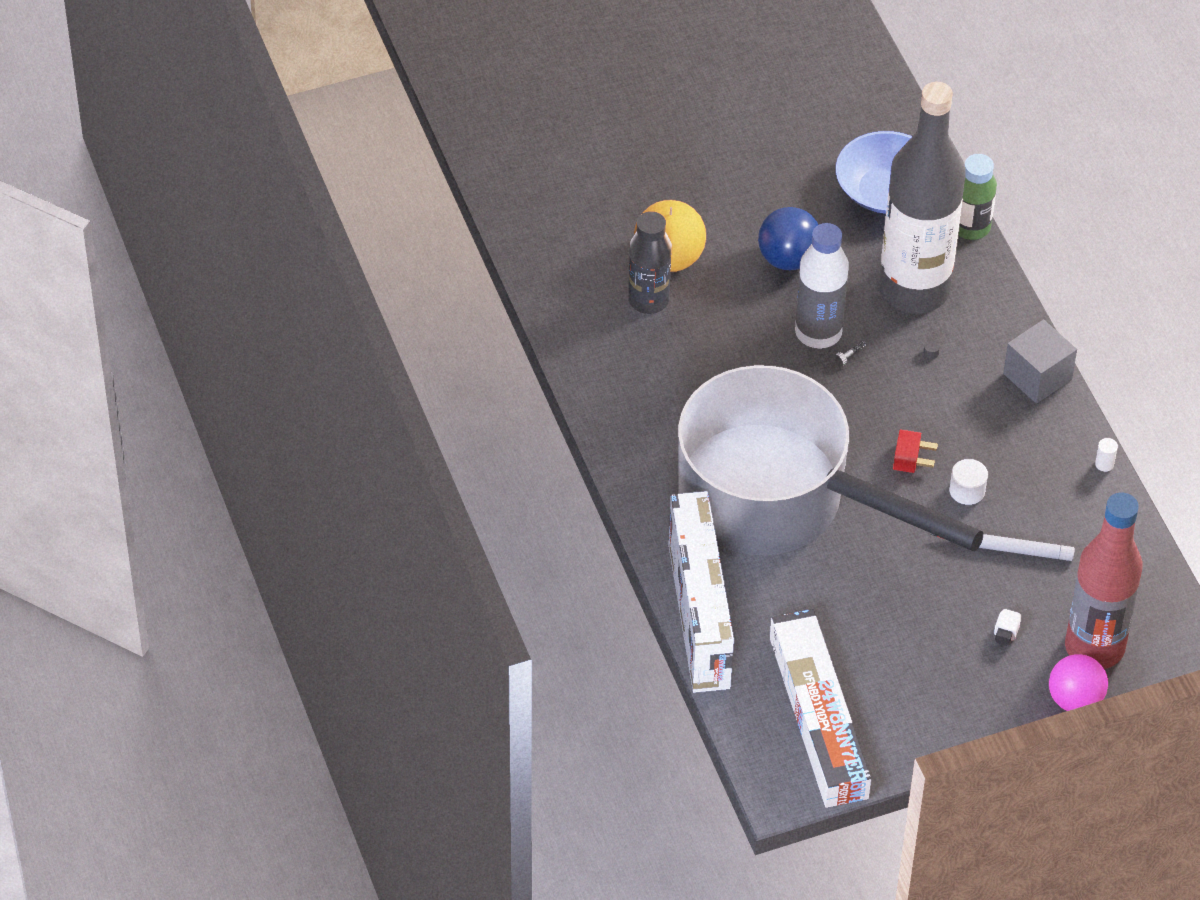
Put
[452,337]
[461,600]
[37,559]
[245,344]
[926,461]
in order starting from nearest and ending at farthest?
[461,600] → [926,461] → [245,344] → [37,559] → [452,337]

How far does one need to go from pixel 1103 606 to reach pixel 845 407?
1.346 feet

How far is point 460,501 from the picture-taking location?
3.490 meters

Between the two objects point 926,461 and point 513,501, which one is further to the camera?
point 513,501

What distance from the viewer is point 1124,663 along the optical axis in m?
3.919

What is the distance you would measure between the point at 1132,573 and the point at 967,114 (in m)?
1.571

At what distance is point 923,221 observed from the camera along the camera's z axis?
4066mm

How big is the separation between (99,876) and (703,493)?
3.330ft

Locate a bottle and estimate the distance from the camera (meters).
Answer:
[822, 289], 4.078 meters

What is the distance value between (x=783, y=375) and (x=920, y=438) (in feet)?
0.525

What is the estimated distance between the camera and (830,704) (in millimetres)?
3840

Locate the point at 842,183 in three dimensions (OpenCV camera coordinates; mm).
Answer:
(258, -284, 4250)

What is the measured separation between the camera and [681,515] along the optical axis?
391.4 centimetres

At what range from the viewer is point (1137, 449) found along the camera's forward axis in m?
4.937

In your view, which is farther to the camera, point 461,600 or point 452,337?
point 452,337

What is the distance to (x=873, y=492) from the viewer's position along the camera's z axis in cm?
391.3

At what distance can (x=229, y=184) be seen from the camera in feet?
13.566

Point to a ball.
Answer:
(1077, 682)

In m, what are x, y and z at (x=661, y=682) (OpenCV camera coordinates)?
(0.073, 0.275, 4.718)
